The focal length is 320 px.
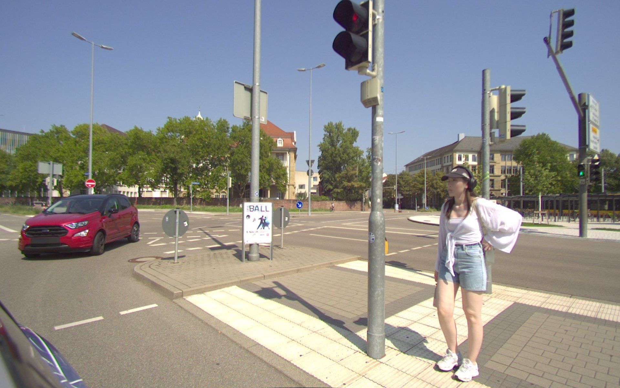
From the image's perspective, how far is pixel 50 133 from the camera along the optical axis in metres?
73.8

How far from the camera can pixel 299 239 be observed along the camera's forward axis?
1230cm

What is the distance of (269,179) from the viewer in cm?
7448

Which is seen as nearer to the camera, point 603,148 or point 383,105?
point 383,105

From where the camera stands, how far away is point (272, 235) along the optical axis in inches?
280

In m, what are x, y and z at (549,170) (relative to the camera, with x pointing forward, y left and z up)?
(24.03, -18.18, 1.61)

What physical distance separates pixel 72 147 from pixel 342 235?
244ft

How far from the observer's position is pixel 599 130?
14486 millimetres

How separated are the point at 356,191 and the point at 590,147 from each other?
63.3 metres

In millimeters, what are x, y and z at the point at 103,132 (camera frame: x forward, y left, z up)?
(74273, 46598, 13574)

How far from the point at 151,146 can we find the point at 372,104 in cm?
7401

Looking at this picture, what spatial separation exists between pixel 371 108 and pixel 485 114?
9.99ft

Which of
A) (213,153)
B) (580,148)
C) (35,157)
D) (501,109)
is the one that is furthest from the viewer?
(35,157)

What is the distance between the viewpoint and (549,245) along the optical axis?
10251 mm

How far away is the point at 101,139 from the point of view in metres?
69.9

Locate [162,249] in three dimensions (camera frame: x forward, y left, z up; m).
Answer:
(9.84, 4.36, -1.67)

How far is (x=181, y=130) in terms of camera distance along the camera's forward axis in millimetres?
64676

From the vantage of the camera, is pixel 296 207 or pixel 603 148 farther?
pixel 296 207

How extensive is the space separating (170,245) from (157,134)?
60645mm

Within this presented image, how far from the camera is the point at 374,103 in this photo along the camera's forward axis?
2.98 metres

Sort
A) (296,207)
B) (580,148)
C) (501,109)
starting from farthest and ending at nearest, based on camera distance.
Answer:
(296,207), (580,148), (501,109)

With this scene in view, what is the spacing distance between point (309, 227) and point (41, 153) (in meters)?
80.9

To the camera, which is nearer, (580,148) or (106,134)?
(580,148)
